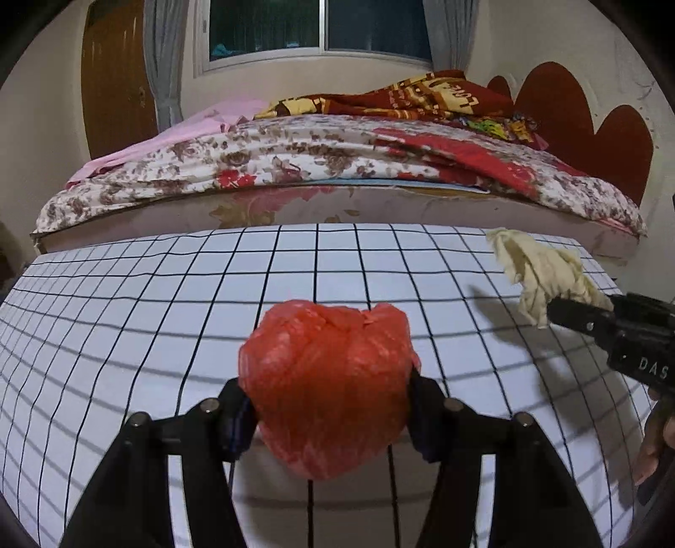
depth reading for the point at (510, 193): 34.2 cm
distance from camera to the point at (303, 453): 7.9 cm
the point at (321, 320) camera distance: 9.4 cm
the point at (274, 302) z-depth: 21.3 cm
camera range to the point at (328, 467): 8.0 cm
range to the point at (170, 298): 21.3 cm
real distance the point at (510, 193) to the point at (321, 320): 43.5 cm
